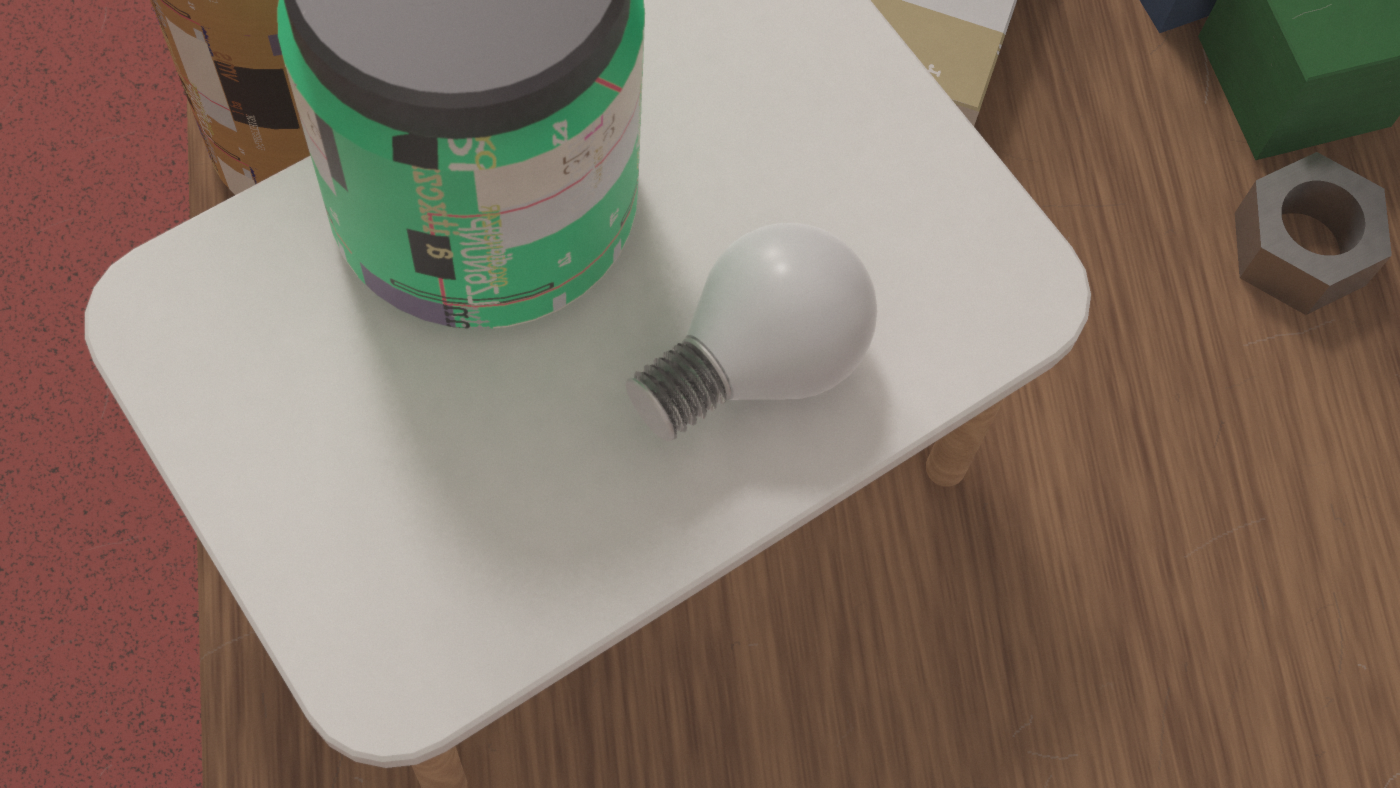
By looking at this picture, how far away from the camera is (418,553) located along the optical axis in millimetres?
409

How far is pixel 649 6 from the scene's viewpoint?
46.7 centimetres

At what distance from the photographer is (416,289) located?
410 mm

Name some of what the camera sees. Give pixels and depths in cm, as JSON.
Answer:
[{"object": "nut", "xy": [1331, 206], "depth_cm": 56.5}]

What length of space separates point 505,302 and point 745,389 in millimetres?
57

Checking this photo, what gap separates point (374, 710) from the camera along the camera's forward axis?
0.396 m

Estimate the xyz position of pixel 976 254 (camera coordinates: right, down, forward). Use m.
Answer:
(0.065, -0.033, 0.445)

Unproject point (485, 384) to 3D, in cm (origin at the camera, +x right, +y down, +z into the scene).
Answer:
(-4.9, -0.2, 42.6)

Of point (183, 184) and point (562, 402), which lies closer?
point (562, 402)

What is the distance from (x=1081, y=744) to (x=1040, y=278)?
14.0 cm

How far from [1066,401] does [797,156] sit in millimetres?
139

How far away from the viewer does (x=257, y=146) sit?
0.512 m

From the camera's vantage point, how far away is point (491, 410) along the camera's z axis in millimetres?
423

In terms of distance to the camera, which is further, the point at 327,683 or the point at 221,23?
the point at 221,23

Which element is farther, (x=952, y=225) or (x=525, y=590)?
(x=952, y=225)

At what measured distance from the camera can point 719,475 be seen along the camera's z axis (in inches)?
16.53

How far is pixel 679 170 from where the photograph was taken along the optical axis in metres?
0.449

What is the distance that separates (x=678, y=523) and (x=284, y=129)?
0.170 m
